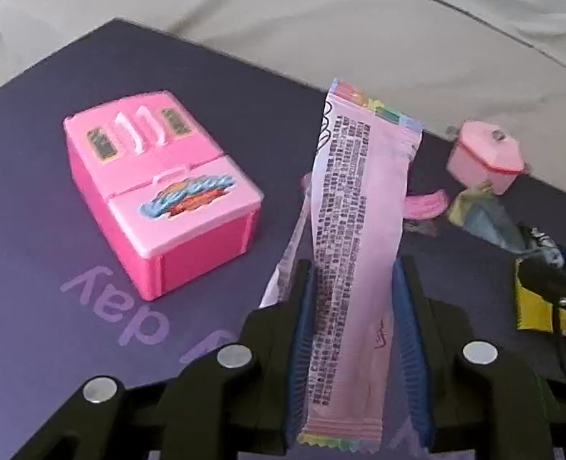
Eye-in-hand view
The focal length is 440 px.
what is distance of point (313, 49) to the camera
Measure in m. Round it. 0.51
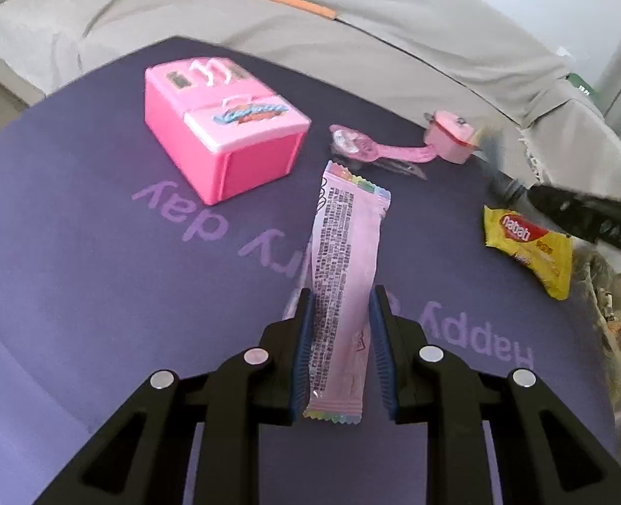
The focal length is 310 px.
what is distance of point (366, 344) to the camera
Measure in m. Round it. 0.12
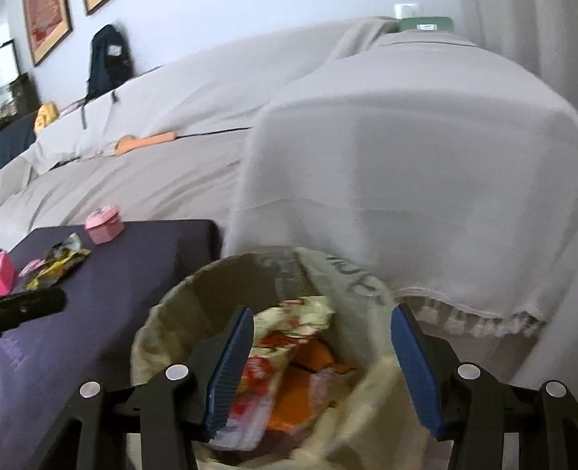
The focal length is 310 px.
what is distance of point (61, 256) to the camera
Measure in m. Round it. 0.38
